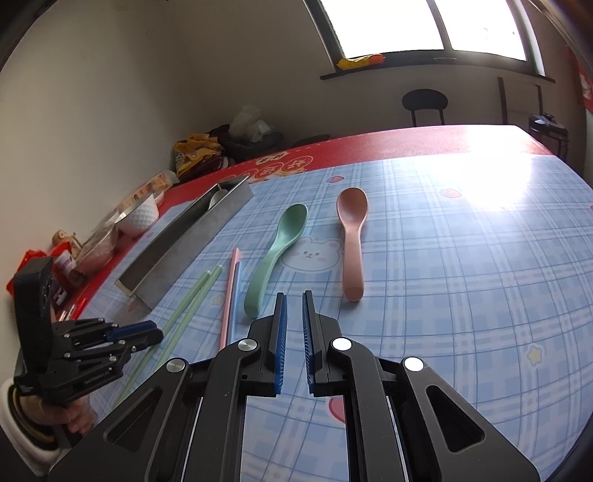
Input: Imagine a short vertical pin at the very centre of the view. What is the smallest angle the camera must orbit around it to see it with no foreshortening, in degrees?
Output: 35°
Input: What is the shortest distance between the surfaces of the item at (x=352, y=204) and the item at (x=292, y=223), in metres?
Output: 0.036 m
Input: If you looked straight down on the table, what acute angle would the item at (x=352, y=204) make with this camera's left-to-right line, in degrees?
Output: 75°
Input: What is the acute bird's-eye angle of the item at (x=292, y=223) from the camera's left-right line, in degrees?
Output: 68°
